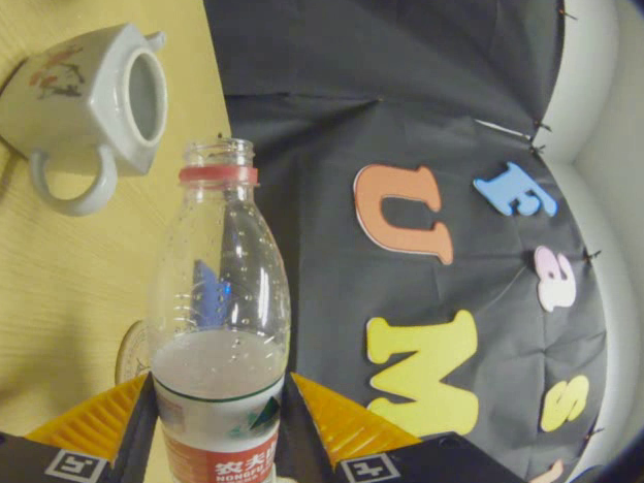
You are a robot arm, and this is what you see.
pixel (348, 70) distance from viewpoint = 39.1 inches.
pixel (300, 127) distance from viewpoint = 40.4 inches.
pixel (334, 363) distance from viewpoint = 26.3 inches.
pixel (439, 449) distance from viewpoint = 3.0 inches.
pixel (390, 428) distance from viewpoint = 3.8 inches.
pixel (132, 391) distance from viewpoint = 4.1 inches.
